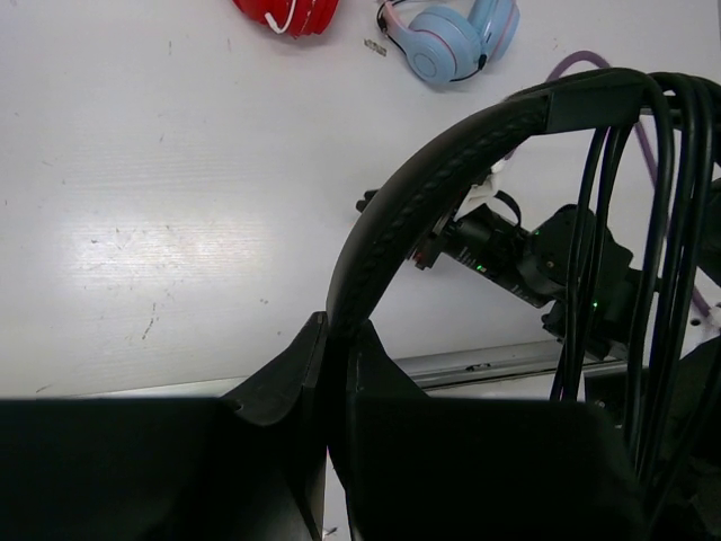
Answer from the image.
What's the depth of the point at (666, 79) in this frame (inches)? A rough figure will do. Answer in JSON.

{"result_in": 4}

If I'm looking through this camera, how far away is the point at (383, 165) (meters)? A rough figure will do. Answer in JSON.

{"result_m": 0.54}

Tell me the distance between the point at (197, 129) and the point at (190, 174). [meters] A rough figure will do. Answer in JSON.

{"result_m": 0.05}

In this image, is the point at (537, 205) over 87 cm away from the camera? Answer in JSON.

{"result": false}

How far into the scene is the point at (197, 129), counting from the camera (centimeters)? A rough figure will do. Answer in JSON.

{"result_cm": 49}

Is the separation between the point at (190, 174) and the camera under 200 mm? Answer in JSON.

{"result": false}

